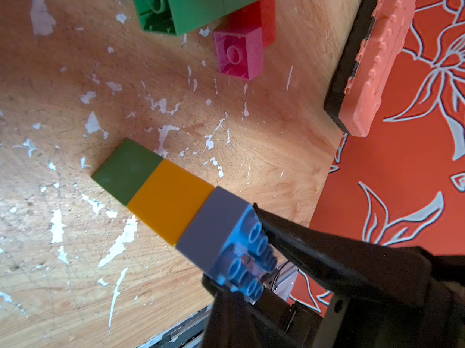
Input: To drag a cursor across this photo from the blue brick located at (222, 242) to the green brick located at (128, 166), which way would you move the mouse, left or right?
Output: left
Input: Suppose the image is a map with north at the bottom. Is the blue brick located at (222, 242) north of the green brick located at (128, 166)?
Output: yes
Input: If every pixel's x is replaced by image width minus x, does the blue brick located at (222, 242) then sit to the left or right of the green brick located at (128, 166)?
Output: left
